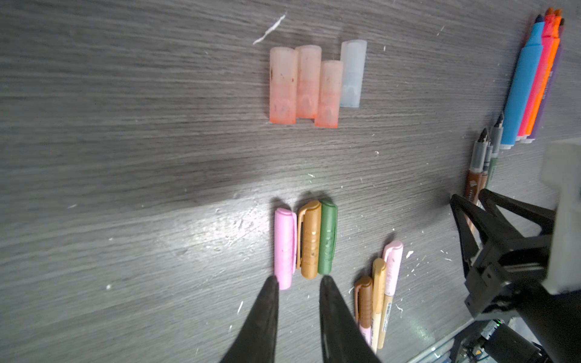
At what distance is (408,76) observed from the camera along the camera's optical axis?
0.159 meters

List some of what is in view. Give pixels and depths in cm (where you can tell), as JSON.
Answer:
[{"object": "clear caps", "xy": [314, 82]}, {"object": "pink cap", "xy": [285, 248], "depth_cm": 14.0}, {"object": "brown cap", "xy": [309, 240], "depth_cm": 14.8}]

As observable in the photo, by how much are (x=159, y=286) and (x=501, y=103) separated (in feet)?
1.157

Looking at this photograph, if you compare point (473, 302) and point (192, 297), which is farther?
point (473, 302)

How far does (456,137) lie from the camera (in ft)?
0.676

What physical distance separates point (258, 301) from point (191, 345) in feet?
0.376

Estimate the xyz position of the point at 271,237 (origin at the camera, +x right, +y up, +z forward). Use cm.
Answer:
(-1.9, -4.3, 14.6)

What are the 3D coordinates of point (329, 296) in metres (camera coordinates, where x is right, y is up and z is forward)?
(0.012, -0.045, 0.078)

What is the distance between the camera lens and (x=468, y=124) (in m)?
0.209

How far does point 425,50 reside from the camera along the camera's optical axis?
0.159 metres

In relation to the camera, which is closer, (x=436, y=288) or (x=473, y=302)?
(x=473, y=302)

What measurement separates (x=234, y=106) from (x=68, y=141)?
0.241 feet

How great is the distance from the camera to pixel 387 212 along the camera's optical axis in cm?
19.3

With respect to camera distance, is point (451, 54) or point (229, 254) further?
point (451, 54)

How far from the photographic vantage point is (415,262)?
0.782 feet

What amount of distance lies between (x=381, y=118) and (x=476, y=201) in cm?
17.6

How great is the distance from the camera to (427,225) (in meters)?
0.228

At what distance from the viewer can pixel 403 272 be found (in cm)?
23.3
